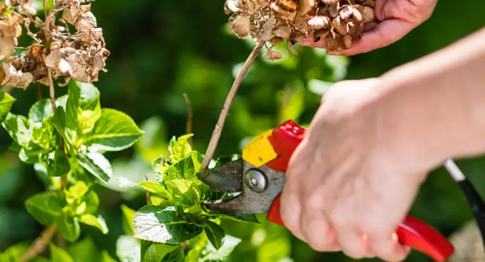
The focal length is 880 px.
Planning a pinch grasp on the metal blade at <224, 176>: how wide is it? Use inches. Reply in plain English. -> I'd put it at 0.7 inches.
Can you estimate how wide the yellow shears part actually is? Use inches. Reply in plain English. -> Maybe 0.7 inches.
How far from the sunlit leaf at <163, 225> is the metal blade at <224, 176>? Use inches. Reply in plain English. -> Straight line: 2.1 inches.
